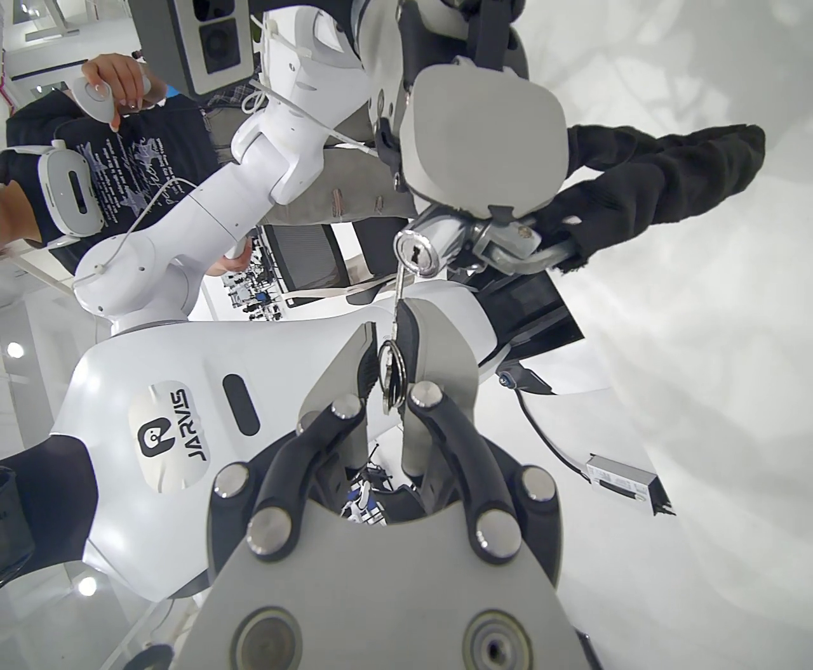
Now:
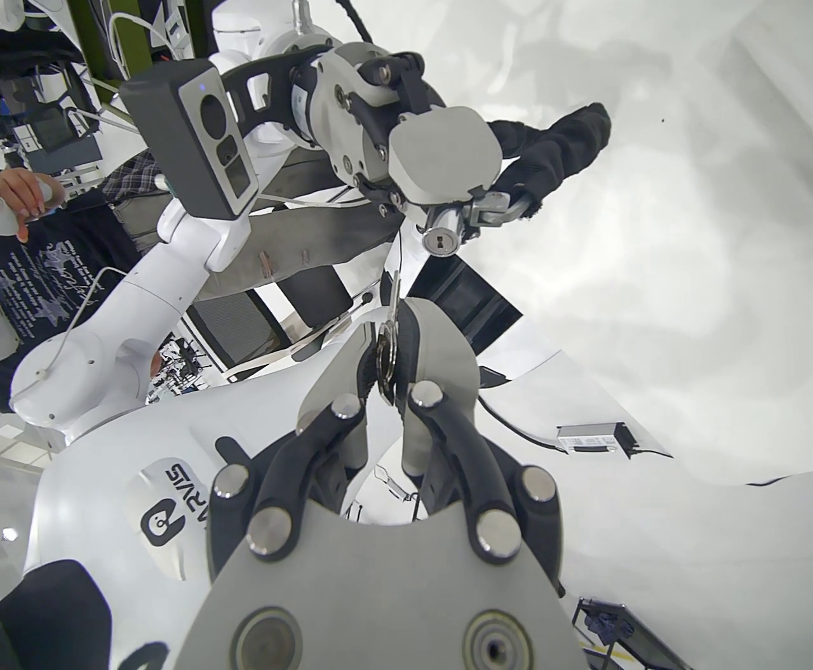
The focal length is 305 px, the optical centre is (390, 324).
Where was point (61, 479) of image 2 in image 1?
[90, 369]
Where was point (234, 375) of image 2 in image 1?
[291, 299]
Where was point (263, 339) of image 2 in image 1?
[326, 273]
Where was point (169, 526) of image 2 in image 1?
[160, 443]
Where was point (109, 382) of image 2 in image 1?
[157, 289]
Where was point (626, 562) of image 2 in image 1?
[608, 602]
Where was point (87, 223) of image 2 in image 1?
[177, 124]
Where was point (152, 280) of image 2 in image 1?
[213, 200]
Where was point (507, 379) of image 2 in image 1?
[552, 392]
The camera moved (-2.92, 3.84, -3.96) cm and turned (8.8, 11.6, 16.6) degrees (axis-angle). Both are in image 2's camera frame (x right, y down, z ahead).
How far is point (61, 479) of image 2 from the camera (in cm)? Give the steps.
In image 1: (90, 369)
Lens distortion: too large to triangulate
Estimated depth: about 26.4 cm
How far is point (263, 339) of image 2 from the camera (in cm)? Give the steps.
In image 1: (326, 273)
Lens distortion: small
Without the rotation = (326, 273) rotated by (-8.8, -11.6, -16.6) degrees = (253, 349)
Parallax in x = 253 - 263 = -10 px
Pixels from centre = 253 - 390 = -137 px
Depth = (focal length * move right - pixels from centre * move ahead) / parallax = (305 * (-2.92) - (-137) * (-3.96)) / (-10) = (-890.6 - 542.52) / (-10) = -1433.12 / (-10) = 143.3 cm
